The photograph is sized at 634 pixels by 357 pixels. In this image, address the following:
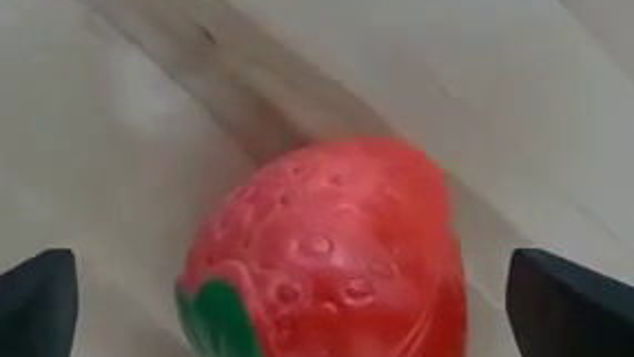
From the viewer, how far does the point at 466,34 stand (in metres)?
0.123

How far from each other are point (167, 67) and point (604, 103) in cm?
7.5

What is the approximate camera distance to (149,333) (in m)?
0.131

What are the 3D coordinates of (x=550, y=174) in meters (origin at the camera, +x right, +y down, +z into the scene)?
(0.041, -0.001, 0.132)

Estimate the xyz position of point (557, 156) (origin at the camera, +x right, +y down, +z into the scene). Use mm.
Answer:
(42, -4, 131)

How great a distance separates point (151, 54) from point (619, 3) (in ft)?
0.258

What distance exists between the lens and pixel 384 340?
95 millimetres

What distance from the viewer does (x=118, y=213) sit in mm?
124

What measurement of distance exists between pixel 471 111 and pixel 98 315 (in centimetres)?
7.5

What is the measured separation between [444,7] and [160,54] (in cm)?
4.8

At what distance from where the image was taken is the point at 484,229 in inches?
5.26

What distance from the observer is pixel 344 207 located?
0.098 m

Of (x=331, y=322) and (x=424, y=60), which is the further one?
(x=424, y=60)

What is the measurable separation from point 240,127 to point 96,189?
2.7 cm

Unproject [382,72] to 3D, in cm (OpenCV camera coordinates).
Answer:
(1.1, -1.8, 12.3)

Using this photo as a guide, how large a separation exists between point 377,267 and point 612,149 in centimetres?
5.9

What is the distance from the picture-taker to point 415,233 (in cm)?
10.0

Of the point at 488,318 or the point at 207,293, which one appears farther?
the point at 488,318

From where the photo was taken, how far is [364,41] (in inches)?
4.76

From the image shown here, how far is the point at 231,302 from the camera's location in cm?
9.5
